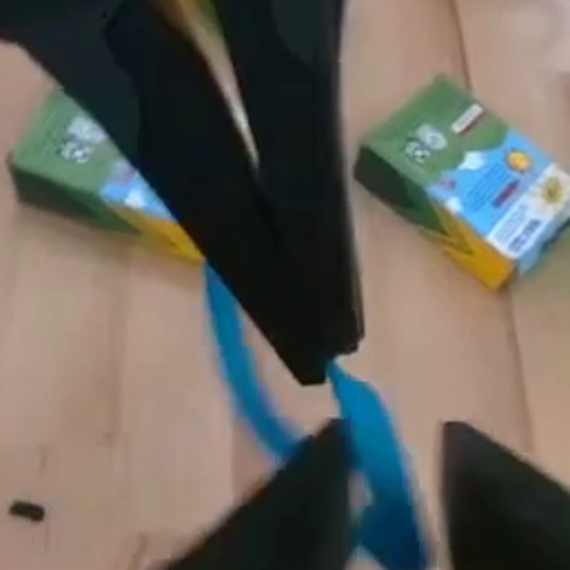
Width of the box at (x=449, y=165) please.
approx. 3.9 inches
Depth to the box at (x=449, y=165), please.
approx. 14.1 inches
